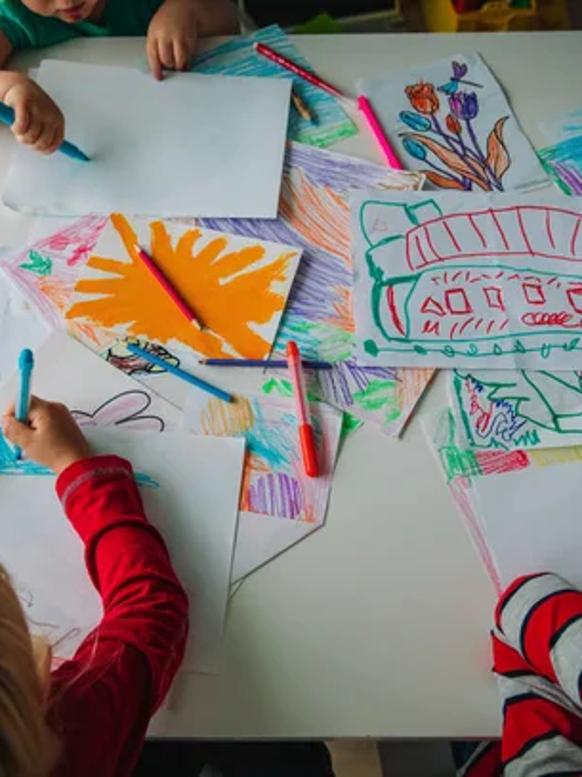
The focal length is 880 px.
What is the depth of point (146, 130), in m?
0.973
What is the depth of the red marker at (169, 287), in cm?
87.2
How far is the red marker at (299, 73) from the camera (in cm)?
103.1
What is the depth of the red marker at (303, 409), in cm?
81.1
